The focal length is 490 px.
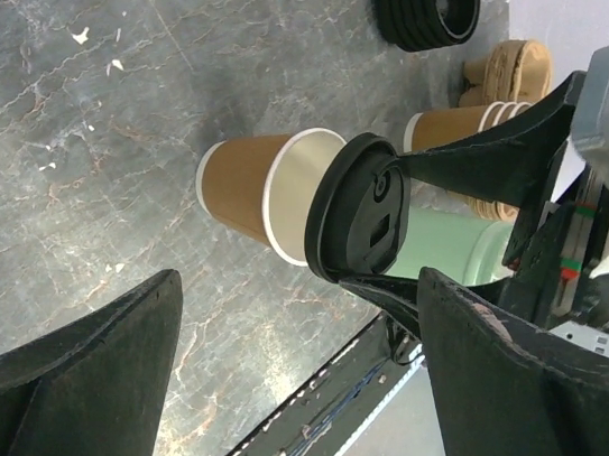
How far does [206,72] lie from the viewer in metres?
0.338

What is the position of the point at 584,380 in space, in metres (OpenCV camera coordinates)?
(0.038, 0.021, 0.065)

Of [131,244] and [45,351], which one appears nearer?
[45,351]

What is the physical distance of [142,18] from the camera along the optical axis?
11.68 inches

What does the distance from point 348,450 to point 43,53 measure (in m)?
0.508

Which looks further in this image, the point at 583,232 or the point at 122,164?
the point at 122,164

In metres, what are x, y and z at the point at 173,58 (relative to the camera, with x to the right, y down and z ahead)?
(-0.087, -0.112, 0.317)

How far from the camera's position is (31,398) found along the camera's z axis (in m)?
0.067

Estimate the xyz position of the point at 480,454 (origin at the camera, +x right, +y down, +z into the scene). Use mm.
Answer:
(35, 45, 96)

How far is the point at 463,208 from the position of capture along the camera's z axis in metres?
0.661

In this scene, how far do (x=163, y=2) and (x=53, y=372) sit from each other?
288 mm

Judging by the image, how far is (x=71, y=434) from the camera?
0.256 ft

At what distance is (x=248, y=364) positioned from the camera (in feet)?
1.397

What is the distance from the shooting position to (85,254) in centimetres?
30.1

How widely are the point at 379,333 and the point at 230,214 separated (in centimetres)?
31.6

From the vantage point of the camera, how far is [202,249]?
0.365 metres

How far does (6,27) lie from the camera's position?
246 millimetres

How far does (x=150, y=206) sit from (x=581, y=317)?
25.8cm

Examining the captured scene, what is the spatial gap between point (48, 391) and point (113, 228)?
0.256m

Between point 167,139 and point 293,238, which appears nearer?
point 293,238

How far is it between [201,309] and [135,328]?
0.904ft

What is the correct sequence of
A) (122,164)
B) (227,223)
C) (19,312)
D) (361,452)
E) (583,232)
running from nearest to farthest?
1. (583,232)
2. (19,312)
3. (122,164)
4. (227,223)
5. (361,452)

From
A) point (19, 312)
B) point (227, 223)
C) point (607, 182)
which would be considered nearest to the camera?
point (607, 182)
